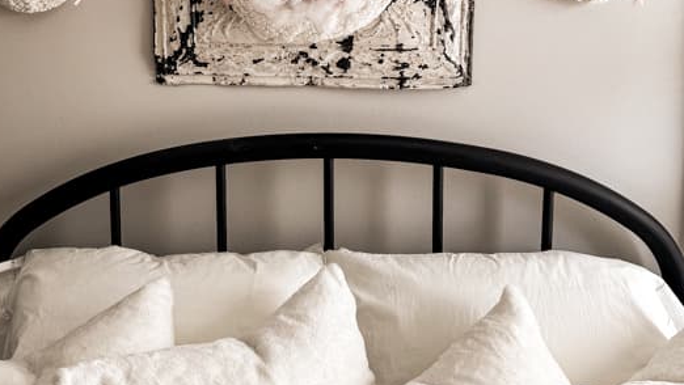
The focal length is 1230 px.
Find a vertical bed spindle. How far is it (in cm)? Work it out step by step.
Location: (438, 208)
Endpoints: (438, 165), (438, 250)
Apparent span = 250 − 165 = 85 px
Real span ≈ 16.0 cm
Distance from the camera = focal length × real span / apparent span = 1230 × 16.0 / 85 = 231.5 cm
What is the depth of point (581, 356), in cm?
208.1
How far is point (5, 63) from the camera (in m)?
2.42
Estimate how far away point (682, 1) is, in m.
2.31
